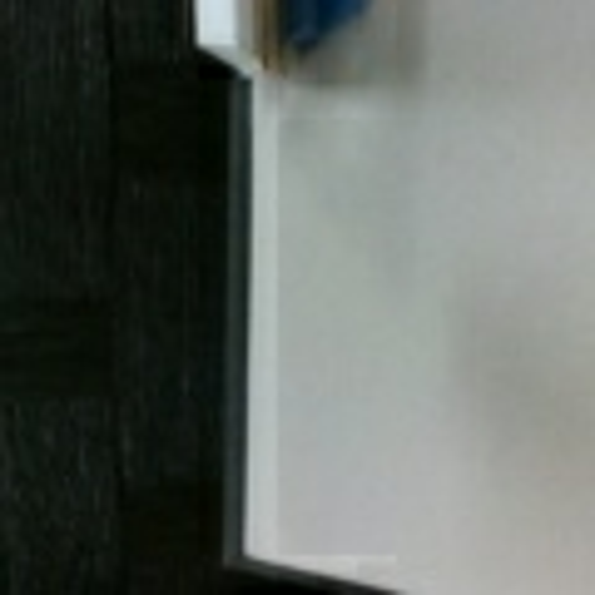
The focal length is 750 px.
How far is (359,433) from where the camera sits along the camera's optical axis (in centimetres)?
14.8

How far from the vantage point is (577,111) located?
122mm

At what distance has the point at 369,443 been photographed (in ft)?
0.484

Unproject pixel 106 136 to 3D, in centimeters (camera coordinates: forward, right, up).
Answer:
(18.4, -5.3, 4.5)

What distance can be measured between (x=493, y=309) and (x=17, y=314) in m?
0.127

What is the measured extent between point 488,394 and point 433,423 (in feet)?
0.040

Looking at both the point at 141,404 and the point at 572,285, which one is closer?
the point at 572,285

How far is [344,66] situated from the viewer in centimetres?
13.5

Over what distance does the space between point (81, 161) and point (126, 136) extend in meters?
0.012

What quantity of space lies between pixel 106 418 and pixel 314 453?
8.4 cm

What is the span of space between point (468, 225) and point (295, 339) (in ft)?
0.135

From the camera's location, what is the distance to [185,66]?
7.18 inches

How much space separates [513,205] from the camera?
12.8 centimetres

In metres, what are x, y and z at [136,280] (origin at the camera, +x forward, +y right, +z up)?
(0.199, -0.049, 0.011)

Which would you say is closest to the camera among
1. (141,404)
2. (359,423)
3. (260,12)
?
(260,12)

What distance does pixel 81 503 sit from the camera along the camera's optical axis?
221 millimetres

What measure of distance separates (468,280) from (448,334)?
0.035ft

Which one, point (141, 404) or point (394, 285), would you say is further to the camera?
point (141, 404)

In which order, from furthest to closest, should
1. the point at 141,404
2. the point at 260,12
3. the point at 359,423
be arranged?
the point at 141,404
the point at 359,423
the point at 260,12

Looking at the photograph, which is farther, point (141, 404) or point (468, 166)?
point (141, 404)

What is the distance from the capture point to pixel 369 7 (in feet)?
0.432

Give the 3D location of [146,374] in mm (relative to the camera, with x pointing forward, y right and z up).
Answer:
(209, -49, -15)

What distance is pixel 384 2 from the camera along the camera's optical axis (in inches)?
5.14
